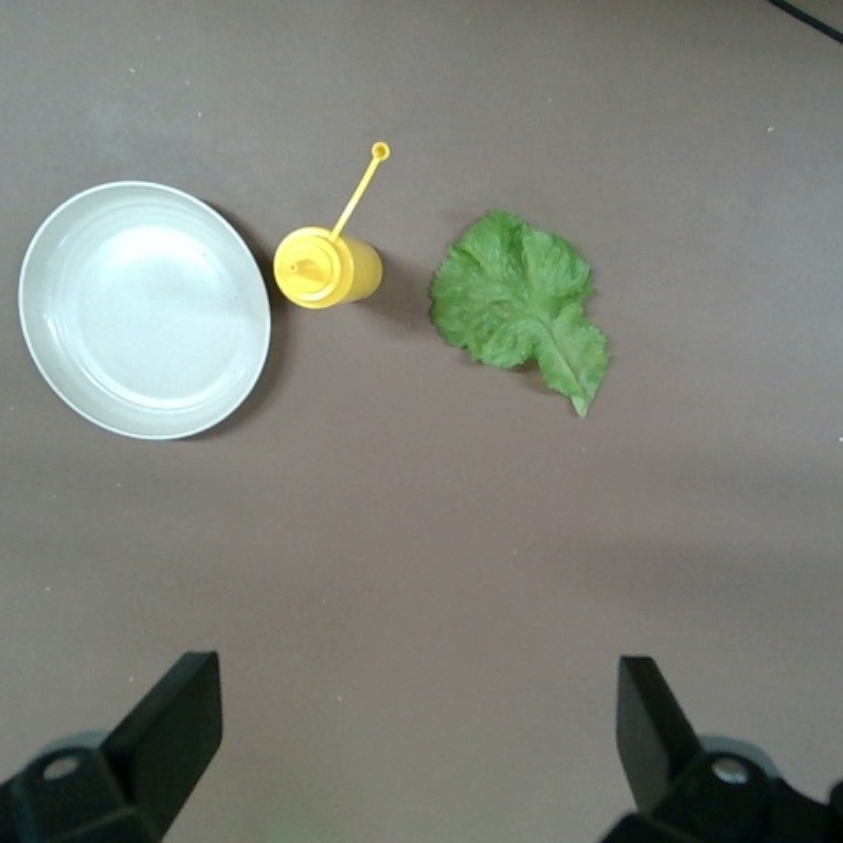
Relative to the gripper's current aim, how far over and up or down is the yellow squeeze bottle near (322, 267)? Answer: left by 7.1 cm, up by 12.2 cm
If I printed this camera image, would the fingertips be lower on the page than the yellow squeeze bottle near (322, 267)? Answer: yes
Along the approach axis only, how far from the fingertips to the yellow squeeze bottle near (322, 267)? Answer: 24.0 cm
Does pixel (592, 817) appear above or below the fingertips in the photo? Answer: below
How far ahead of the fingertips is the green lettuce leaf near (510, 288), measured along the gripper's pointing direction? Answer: 37.3 cm
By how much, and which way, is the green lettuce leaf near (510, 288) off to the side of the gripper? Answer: right by 4.5 cm
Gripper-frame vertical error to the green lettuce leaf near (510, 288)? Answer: up by 12.1 cm
